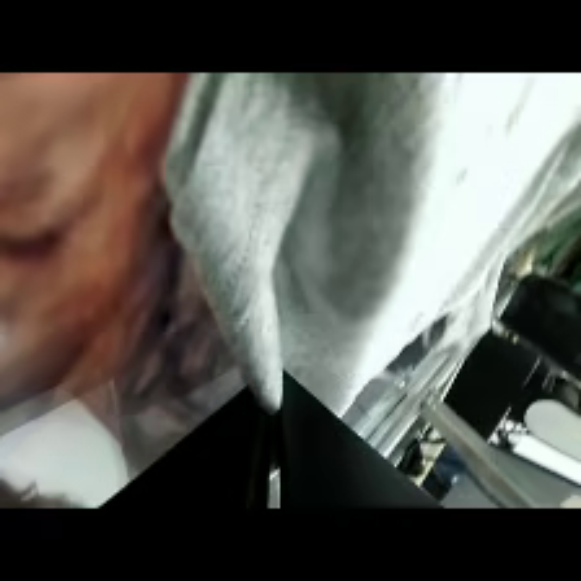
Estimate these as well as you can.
What is the distance between point [468, 390] and point [504, 418], measured point to point?
[a] 1.4cm
[b] 5.3cm
[c] 2.7cm
[b] 5.3cm

I'd like the distance from the camera to point [468, 390].
[a] 75.9cm
[b] 35.3cm
[c] 351.0cm
[d] 163.2cm
[a] 75.9cm

Quick one: depth of point [509, 367]?
[a] 74.3cm
[b] 48.5cm
[c] 113.7cm
[a] 74.3cm

distance camera point [527, 418]
[a] 73.2cm
[b] 39.7cm
[c] 135.2cm
[d] 249.5cm
[a] 73.2cm

